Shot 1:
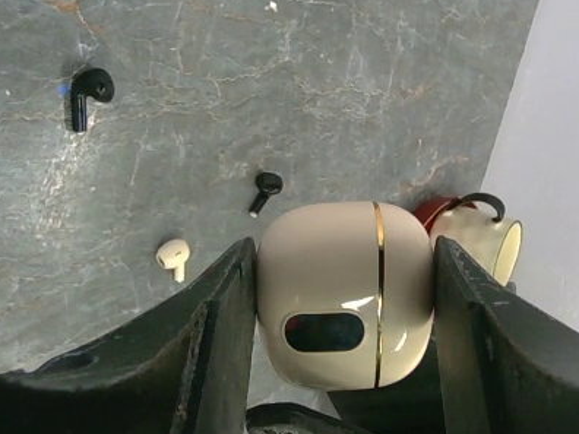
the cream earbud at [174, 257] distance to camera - 34.2 centimeters.
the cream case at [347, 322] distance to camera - 13.7 centimeters.
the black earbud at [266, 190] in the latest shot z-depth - 38.9 centimeters.
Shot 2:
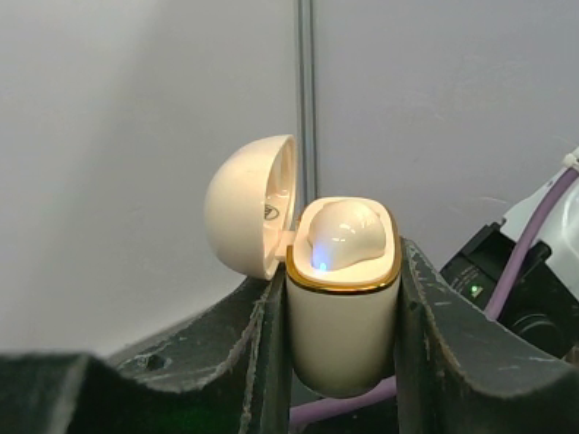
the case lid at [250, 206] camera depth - 10.3 centimeters.
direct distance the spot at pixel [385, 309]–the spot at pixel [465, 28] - 81.6 centimeters.
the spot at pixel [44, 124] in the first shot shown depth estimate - 26.4 centimeters.
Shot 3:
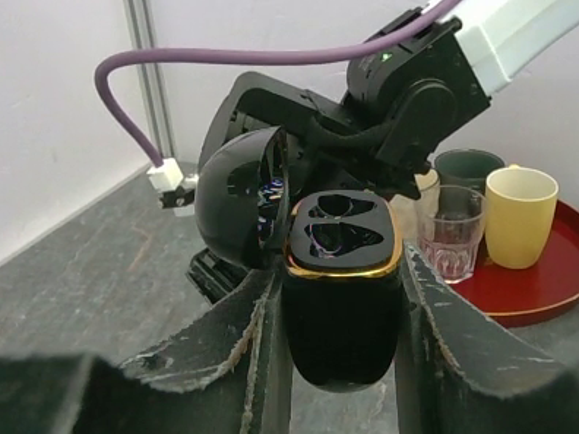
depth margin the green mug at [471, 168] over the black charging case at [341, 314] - 60.9 centimeters.
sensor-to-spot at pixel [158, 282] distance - 71.1 centimeters.
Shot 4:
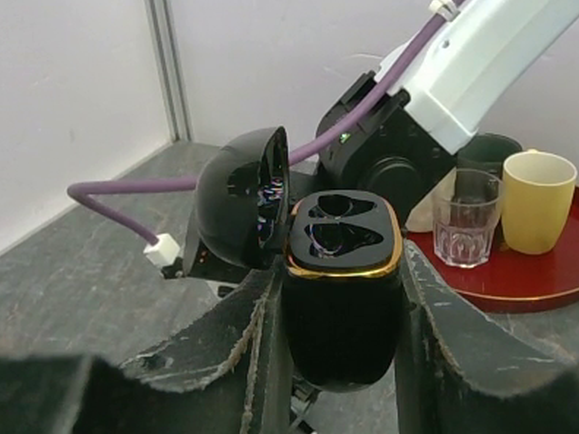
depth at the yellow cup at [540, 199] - 60.1 centimeters.
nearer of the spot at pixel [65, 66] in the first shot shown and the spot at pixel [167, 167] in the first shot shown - The spot at pixel [65, 66] in the first shot shown.
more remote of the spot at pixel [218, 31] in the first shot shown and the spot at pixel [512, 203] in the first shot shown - The spot at pixel [512, 203] in the first shot shown.
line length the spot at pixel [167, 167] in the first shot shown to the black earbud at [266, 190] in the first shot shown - 8.2 centimeters.
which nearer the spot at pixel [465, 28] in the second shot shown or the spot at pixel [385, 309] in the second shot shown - The spot at pixel [385, 309] in the second shot shown.
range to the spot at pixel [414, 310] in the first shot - 13.8 centimeters.
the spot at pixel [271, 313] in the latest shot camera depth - 10.1 centimeters.
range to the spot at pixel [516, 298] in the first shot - 10.4 centimeters.
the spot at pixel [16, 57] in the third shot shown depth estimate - 77.7 centimeters.
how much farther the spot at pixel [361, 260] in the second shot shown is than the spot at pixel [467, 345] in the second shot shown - 2.4 centimeters.
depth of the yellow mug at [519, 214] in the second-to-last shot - 61.4 centimeters.
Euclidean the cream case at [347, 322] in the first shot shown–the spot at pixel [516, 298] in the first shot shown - 4.5 centimeters.
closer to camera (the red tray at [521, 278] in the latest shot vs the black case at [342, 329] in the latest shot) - The black case.
